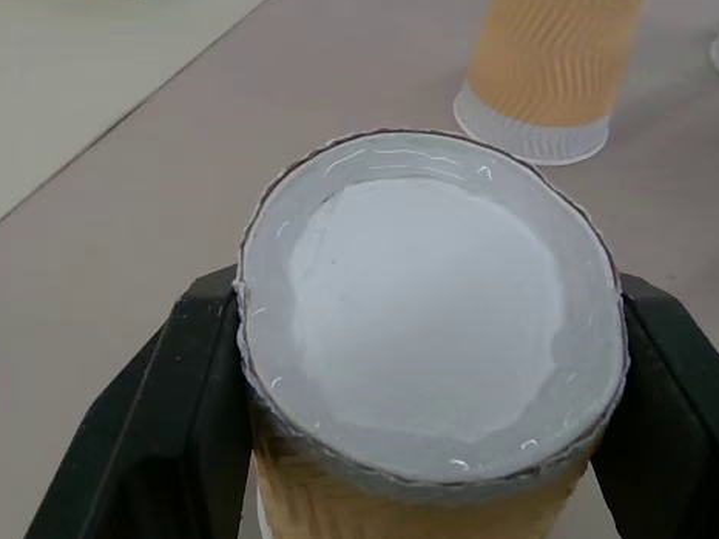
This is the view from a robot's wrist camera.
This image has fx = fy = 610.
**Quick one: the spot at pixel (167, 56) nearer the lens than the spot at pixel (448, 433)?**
no

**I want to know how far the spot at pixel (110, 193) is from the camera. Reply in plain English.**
The camera is separated from the spot at pixel (110, 193) by 23.9 cm.

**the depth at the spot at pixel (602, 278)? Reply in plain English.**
From the viewpoint of this photo, the spot at pixel (602, 278) is 7.8 cm away.

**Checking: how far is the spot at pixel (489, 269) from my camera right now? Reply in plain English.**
The spot at pixel (489, 269) has a depth from the camera of 8.1 cm.

